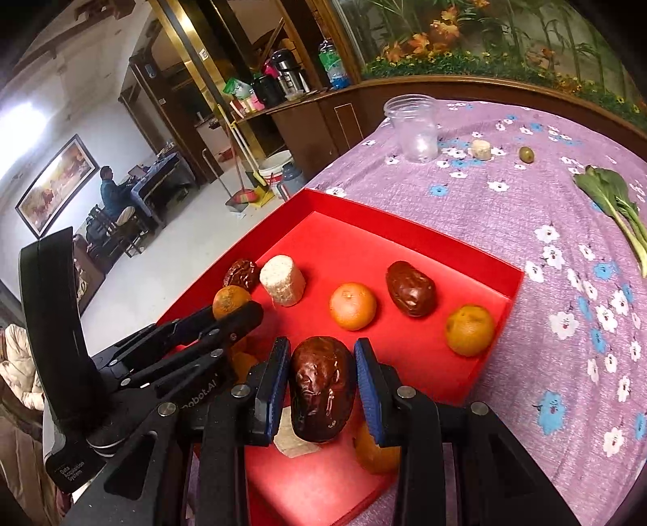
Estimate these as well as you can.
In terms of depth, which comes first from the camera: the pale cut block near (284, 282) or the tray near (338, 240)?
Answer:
The pale cut block is closest.
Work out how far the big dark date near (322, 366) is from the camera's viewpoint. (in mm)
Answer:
About 101 mm from the camera.
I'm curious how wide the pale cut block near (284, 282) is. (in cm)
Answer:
Just about 3.1 cm.
